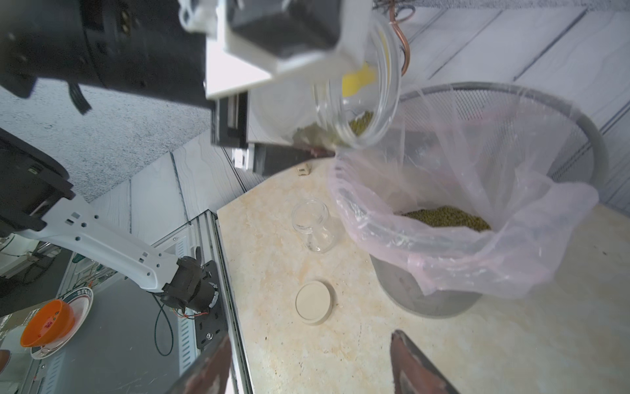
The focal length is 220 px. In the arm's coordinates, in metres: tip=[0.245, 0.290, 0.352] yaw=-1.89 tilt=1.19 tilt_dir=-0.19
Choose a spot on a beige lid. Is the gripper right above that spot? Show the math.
Beige lid: pixel (313, 301)
Going straight down, the gripper lands at: (377, 390)
Gap right in the picture: about -0.101 m
Gap up in the picture: about 0.133 m
Picture right, in the arm's axes = (cos(yaw), sin(yaw)) = (cos(-1.89), sin(-1.89)) = (-0.314, -0.949)
Picture up, in the arm's axes = (-sin(yaw), cos(yaw)) = (0.949, -0.314)
Move = gap right * picture right + gap up * picture up = -0.101 * (-0.314, -0.949) + 0.133 * (0.949, -0.314) = (0.158, 0.054) m
Goal = tip + move = (0.245, 0.290) + (0.158, 0.054) = (0.403, 0.344) m
Length of the move = sqrt(0.158^2 + 0.054^2) = 0.167 m
Lined up (within 0.02 m)? 0.167 >= 0.02, so no
